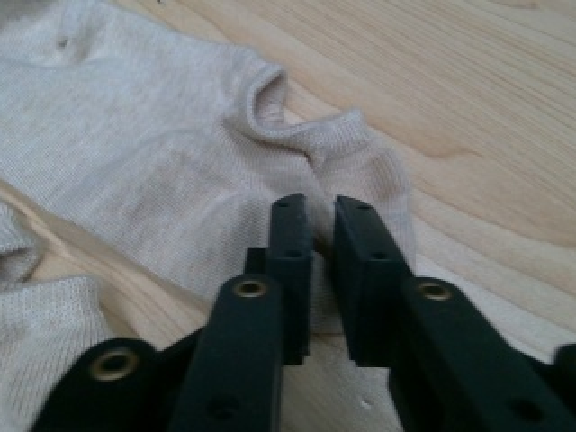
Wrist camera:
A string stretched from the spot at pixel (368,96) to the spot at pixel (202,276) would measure 9 centimeters.
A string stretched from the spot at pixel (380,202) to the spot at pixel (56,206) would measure 8 centimeters.
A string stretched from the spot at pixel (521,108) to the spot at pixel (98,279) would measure 16 centimeters.
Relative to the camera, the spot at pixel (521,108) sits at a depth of 15 centimeters.
